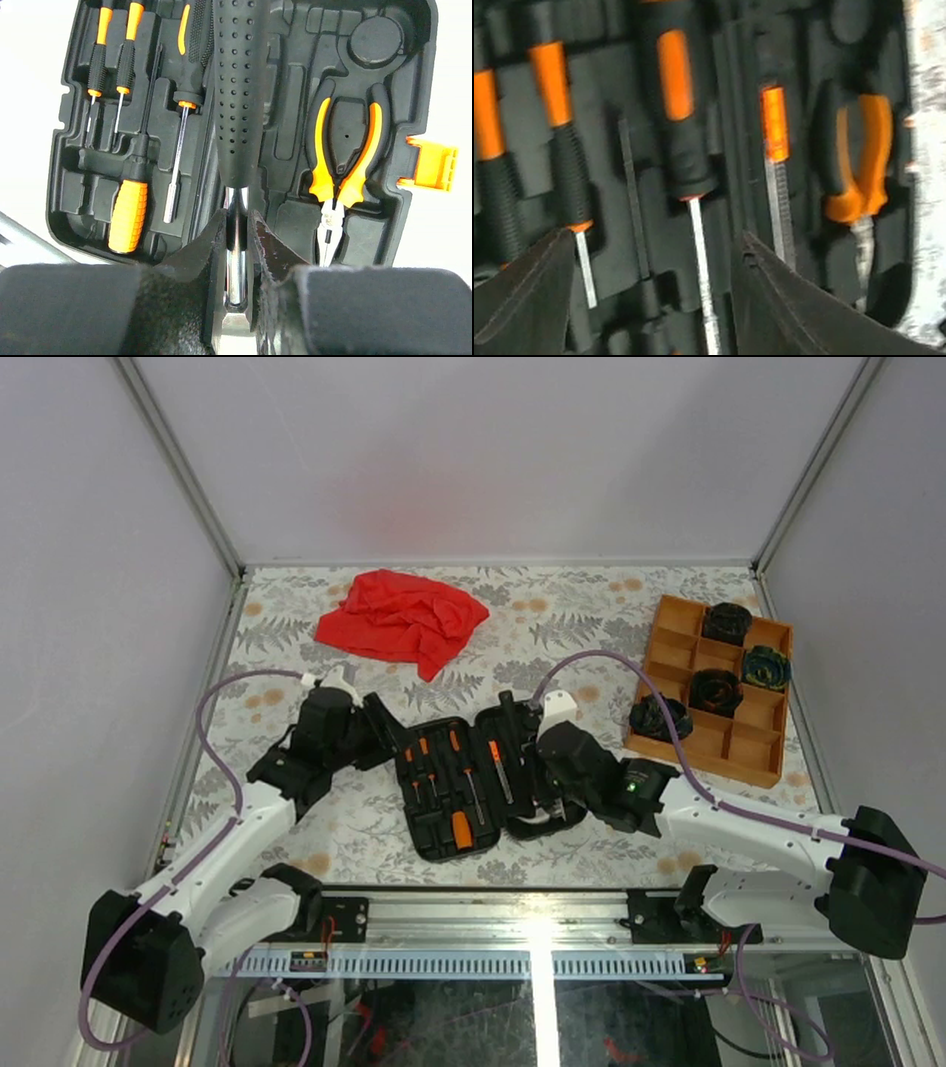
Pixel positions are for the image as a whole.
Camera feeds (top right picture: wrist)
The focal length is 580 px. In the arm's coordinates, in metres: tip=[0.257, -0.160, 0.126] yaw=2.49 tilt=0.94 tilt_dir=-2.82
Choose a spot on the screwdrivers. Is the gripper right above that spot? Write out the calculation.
Screwdrivers: pixel (675, 89)
Where the gripper would land: (511, 189)
Gap right in the picture ≈ 0.073 m
Gap up in the picture ≈ 0.038 m
Picture right, in the arm's axes = (cos(yaw), sin(yaw)) = (cos(2.49), sin(2.49)) = (-0.795, 0.606)
Picture up, in the arm's axes = (-sin(yaw), cos(yaw)) = (-0.606, -0.795)
Move = gap right * picture right + gap up * picture up = 0.073 * (-0.795, 0.606) + 0.038 * (-0.606, -0.795) = (-0.081, 0.014) m
Goal = tip + move = (0.257, -0.160) + (-0.081, 0.014) = (0.176, -0.146) m
Length of the move = sqrt((-0.081)^2 + 0.014^2) = 0.082 m
Lined up (within 0.02 m)? 0.082 >= 0.02, so no
